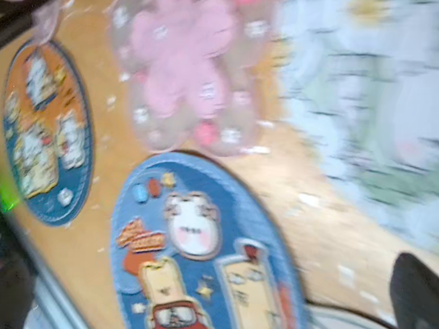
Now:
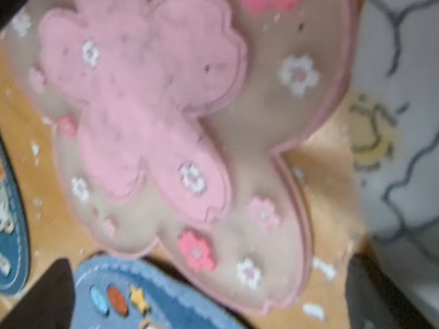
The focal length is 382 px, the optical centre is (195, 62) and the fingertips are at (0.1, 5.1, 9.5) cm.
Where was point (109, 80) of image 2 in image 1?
[169, 45]
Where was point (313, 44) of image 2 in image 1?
[262, 15]
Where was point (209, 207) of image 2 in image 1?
[215, 105]
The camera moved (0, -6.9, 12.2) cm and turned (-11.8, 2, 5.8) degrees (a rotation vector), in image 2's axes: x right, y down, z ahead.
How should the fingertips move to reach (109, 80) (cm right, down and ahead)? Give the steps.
In image 1: (169, 45)
Lens distortion: small
Corrected for the turn = (169, 45) rotated by (11.8, -2, -5.8) degrees = (149, -32)
Disparity in y = -32 − 80 = -112 px
Pixels from centre = -32 − 62 = -94 px
Depth = (focal length × move down − pixels from centre × move ahead) ÷ disparity = (382 × (-6.9) − (-94) × 12.2) ÷ (-112) = (-2635.8 − (-1146.8)) ÷ (-112) = -1489 ÷ (-112) = 13.3 cm
Right of the camera = (x − centre x) × depth ÷ focal length = (109 − 195) × 13.3 ÷ 382 = -3.0 cm
Down from the camera = (y − centre y) × depth ÷ focal length = (80 − 62) × 13.3 ÷ 382 = 0.6 cm
Offset = (right, down, depth) − fingertips = (-3.0, 0.6, 13.3) − (0.1, 5.1, 9.5) = (-3.1, -4.5, 3.8) cm
Is that point where the fingertips would close? no
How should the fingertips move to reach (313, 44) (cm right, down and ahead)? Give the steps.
In image 1: (262, 15)
Lens distortion: small
Corrected for the turn = (262, 15) rotated by (11.8, -2, -5.8) degrees = (242, -74)
Disparity in y = -74 − 44 = -118 px
Pixels from centre = -74 − 62 = -136 px
Depth = (focal length × move down − pixels from centre × move ahead) ÷ disparity = (382 × (-6.9) − (-136) × 12.2) ÷ (-118) = (-2635.8 − (-1659.2)) ÷ (-118) = -976.6 ÷ (-118) = 8.3 cm
Right of the camera = (x − centre x) × depth ÷ focal length = (313 − 195) × 8.3 ÷ 382 = 2.6 cm
Down from the camera = (y − centre y) × depth ÷ focal length = (44 − 62) × 8.3 ÷ 382 = -0.4 cm
Offset = (right, down, depth) − fingertips = (2.6, -0.4, 8.3) − (0.1, 5.1, 9.5) = (2.5, -5.5, -1.2) cm
Is that point where the fingertips would close? no
